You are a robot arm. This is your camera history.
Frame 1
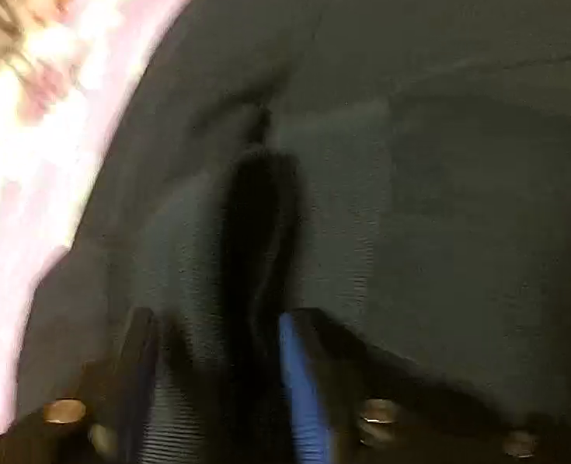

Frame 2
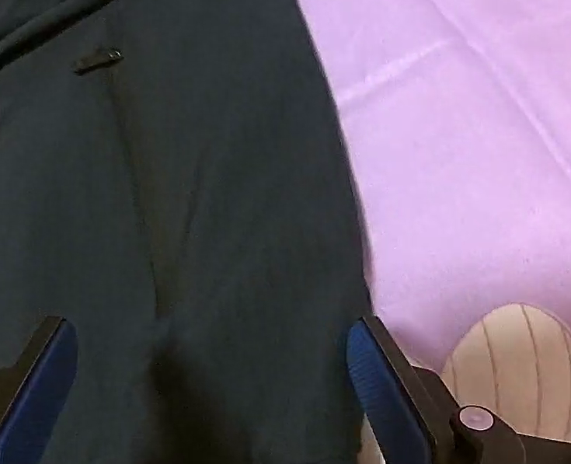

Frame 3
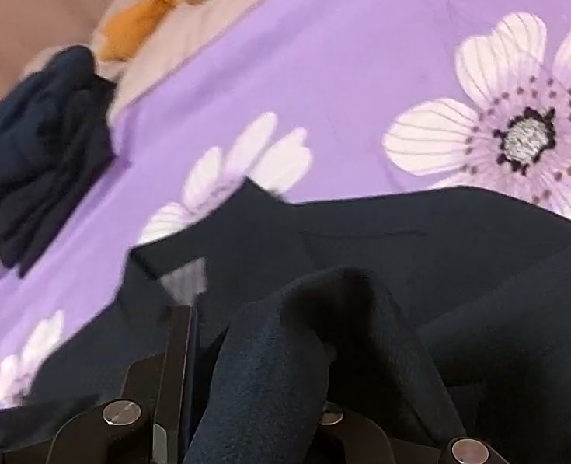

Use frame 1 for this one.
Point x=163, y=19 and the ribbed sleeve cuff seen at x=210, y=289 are 27.6 cm apart.
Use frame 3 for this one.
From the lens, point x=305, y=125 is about 40.3 cm away.
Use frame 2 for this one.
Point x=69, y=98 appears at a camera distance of 23.9 cm.
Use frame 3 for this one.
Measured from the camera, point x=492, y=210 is 23.2 cm away.
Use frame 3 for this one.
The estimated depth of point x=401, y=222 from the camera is 26.8 cm.
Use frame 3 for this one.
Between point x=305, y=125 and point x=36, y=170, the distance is 42.7 cm.
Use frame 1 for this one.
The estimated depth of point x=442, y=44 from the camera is 14.5 cm.
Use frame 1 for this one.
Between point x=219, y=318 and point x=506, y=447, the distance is 8.6 cm.
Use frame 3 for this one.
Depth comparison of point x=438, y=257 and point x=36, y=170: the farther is point x=36, y=170.
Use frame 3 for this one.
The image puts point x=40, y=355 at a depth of 48.4 cm.
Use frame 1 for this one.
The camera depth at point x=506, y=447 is 7.0 cm.
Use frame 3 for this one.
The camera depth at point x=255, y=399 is 7.7 cm.
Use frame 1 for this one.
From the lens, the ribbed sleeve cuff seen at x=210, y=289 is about 13.2 cm away.
